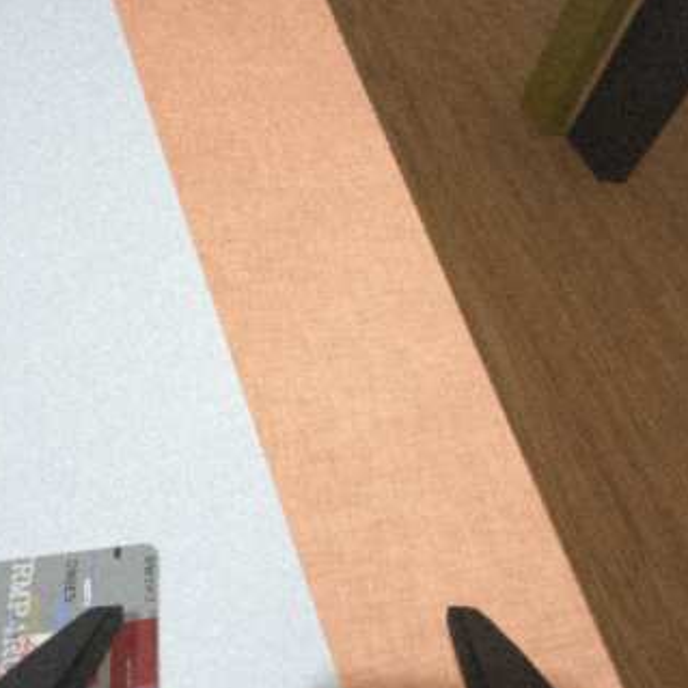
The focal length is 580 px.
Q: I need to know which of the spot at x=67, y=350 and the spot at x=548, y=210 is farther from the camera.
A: spot at x=548, y=210
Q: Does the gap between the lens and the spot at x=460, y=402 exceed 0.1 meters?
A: yep
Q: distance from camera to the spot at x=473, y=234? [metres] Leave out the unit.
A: 1.78
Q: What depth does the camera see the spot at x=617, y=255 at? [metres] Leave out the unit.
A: 1.86
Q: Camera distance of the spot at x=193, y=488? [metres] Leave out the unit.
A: 0.15
